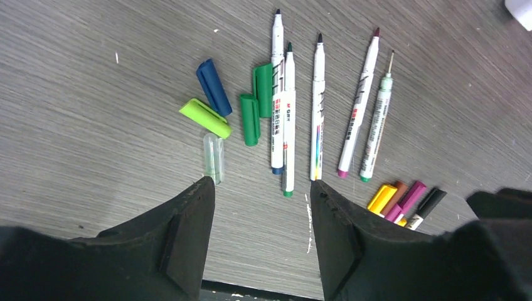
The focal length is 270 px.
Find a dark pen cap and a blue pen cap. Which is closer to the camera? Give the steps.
Dark pen cap: pixel (436, 194), depth ≈ 31.8 cm
Blue pen cap: pixel (206, 72), depth ≈ 19.0 cm
Depths: 19.0 < 31.8
Closer to the camera: blue pen cap
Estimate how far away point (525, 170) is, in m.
0.36
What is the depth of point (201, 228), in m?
0.12
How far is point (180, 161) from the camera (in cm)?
22.1
